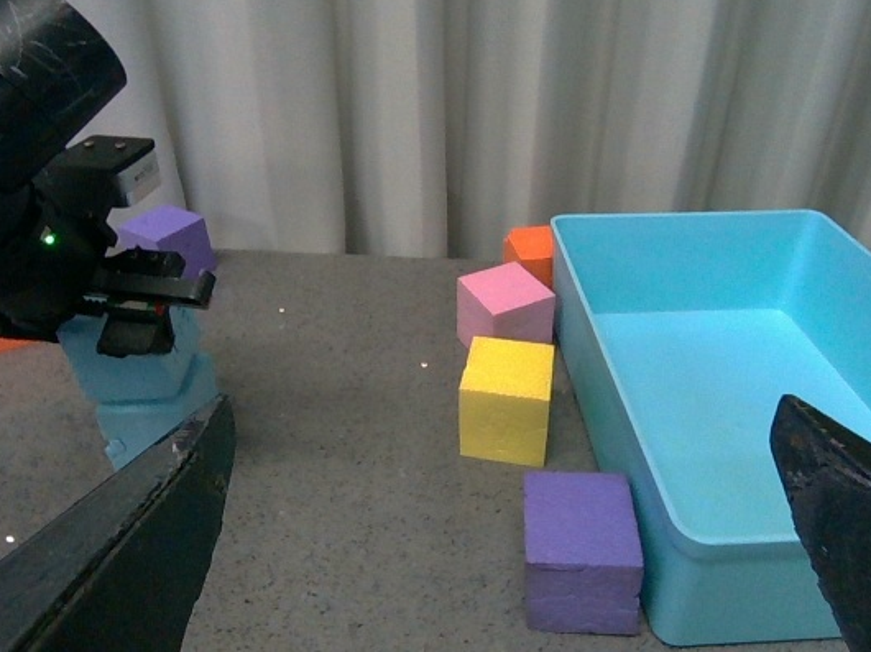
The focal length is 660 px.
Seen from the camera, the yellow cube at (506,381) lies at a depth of 0.436m.
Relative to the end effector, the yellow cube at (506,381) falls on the right.
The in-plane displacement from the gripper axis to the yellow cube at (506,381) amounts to 0.038m to the right and 0.215m down.
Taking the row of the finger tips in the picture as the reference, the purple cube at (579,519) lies below it.
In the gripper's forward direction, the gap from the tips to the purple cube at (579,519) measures 0.155m.
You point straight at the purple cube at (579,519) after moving 0.067m to the right and 0.219m down.
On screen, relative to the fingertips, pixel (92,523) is lower.
